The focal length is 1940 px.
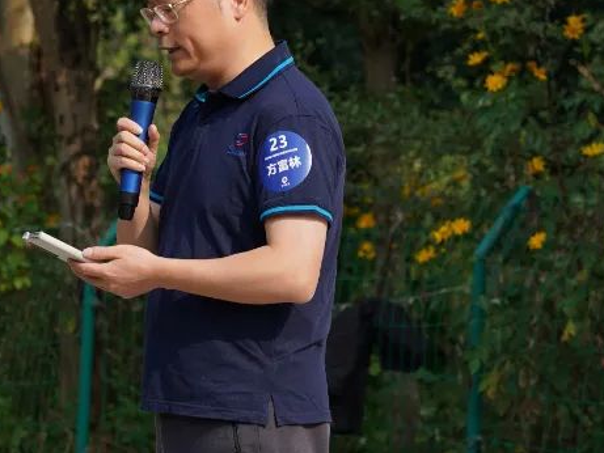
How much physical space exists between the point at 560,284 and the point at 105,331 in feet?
6.51

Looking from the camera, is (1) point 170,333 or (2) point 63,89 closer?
(1) point 170,333

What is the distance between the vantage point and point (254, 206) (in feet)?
12.1

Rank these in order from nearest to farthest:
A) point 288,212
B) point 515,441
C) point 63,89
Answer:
point 288,212, point 515,441, point 63,89

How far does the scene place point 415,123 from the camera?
27.4 ft

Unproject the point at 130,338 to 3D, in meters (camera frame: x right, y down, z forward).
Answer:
(-0.66, 0.43, 7.46)

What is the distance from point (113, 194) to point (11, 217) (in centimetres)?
235

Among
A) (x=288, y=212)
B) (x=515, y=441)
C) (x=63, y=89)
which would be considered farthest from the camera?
(x=63, y=89)

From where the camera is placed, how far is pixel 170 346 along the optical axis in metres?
3.78

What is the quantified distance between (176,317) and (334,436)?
316 cm

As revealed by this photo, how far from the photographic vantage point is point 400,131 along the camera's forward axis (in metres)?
8.30

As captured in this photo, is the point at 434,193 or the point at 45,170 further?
the point at 45,170

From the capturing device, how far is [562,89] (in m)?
7.60

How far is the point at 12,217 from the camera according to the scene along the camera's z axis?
8141 mm

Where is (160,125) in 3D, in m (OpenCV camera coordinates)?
(-1.15, -0.83, 15.73)

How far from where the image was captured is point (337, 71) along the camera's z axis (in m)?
11.5

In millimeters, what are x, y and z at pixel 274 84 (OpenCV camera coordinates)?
(-53, -276, 3761)

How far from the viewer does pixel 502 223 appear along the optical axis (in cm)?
646

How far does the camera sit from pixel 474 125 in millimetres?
6992

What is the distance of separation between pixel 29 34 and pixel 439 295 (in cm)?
521

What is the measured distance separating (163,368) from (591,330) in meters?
2.81

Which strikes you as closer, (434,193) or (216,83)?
(216,83)

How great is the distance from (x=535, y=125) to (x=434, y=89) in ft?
13.9
